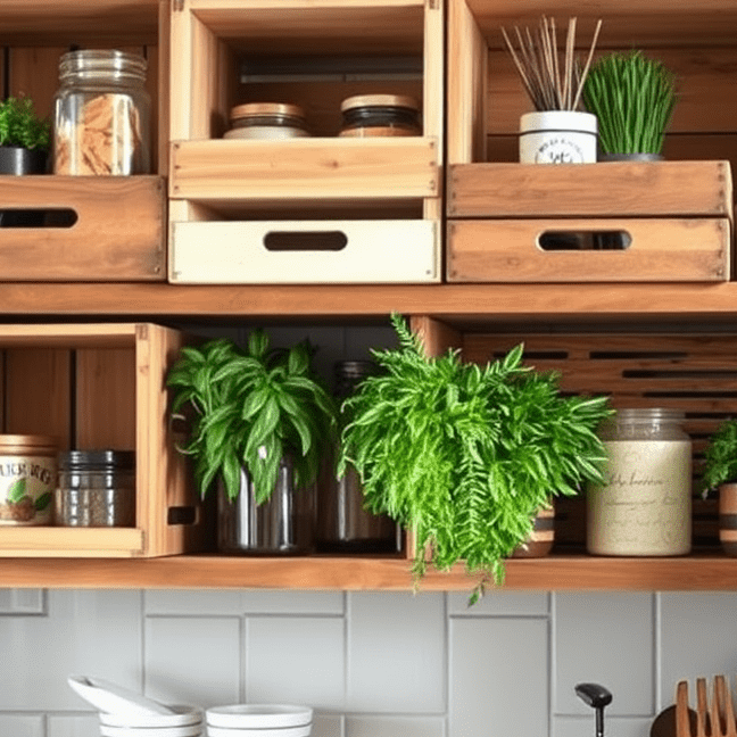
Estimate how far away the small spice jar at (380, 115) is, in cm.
242.6
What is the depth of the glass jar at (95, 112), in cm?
245.9
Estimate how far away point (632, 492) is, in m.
2.420
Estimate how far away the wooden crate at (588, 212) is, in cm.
233.6
